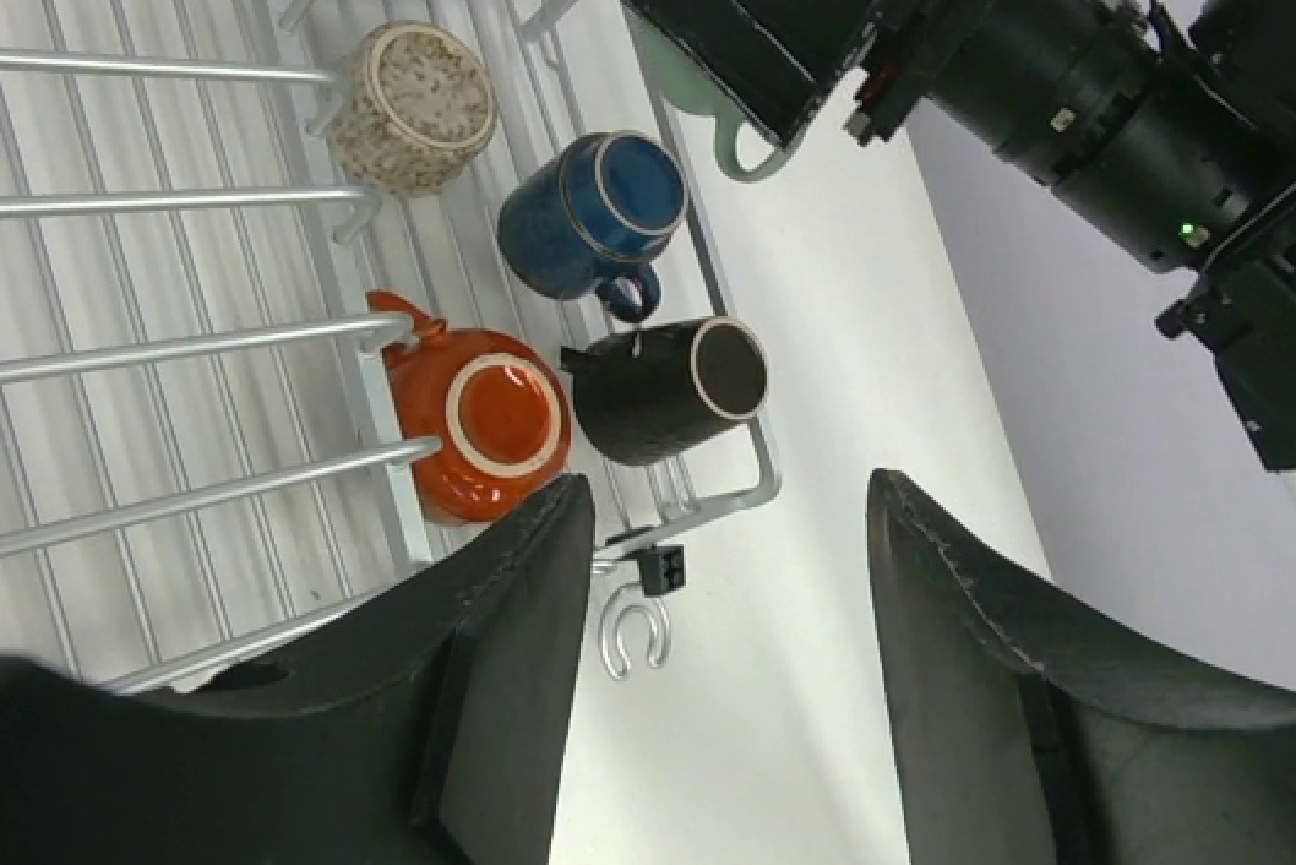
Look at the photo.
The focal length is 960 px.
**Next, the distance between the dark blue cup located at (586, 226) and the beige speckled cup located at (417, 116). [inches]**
approx 3.4 inches

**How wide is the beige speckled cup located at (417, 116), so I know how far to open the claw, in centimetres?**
Just about 6.4 centimetres.

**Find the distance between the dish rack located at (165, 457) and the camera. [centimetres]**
38.6 centimetres from the camera.

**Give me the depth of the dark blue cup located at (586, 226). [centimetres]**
Depth: 42.3 centimetres.

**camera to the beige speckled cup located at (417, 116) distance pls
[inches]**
Looks like 16.2 inches.

